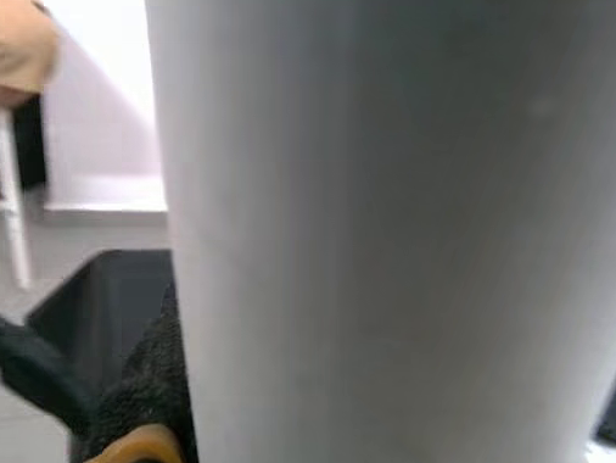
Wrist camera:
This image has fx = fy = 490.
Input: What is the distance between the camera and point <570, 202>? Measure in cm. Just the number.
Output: 5
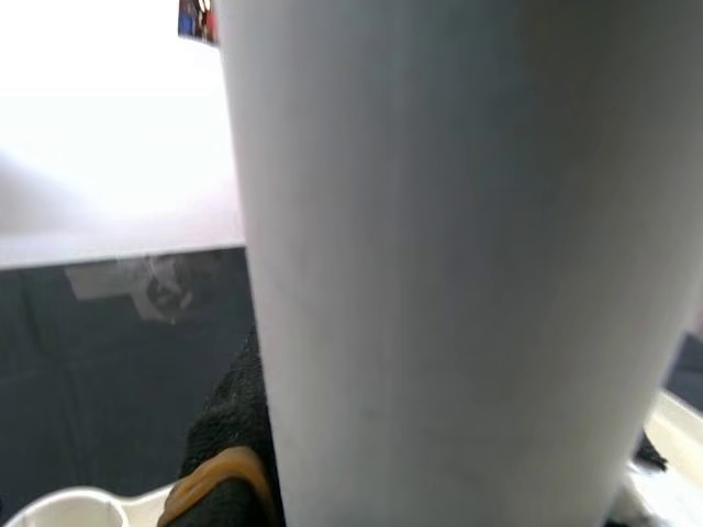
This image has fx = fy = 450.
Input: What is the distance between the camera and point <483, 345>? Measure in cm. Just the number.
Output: 5
